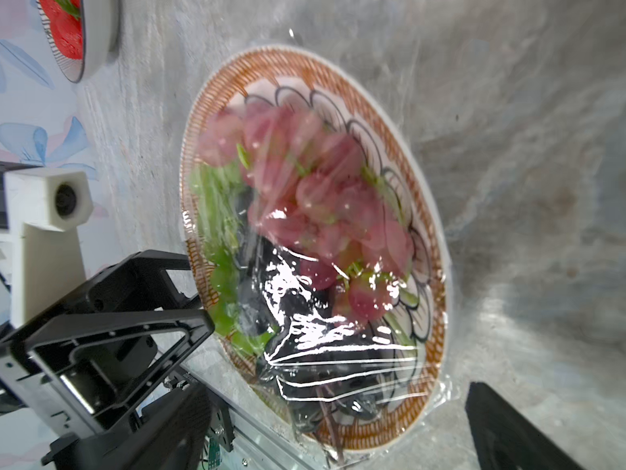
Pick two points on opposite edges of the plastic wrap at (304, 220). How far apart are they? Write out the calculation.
Actual size ≈ 18.4 cm
Opposite edges: (235, 58), (397, 436)
Size in pixels = sqrt((397 - 235)^2 + (436 - 58)^2) = 411 px
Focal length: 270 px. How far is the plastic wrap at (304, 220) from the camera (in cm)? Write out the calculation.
Depth = focal length * actual size / size in pixels = 270 * 18.4 / 411 = 12.1 cm
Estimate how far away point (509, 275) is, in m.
0.12
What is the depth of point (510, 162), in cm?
10.6
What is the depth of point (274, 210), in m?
0.12
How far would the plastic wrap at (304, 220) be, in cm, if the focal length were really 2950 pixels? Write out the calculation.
Depth = focal length * actual size / size in pixels = 2950 * 18.4 / 411 = 132.1 cm
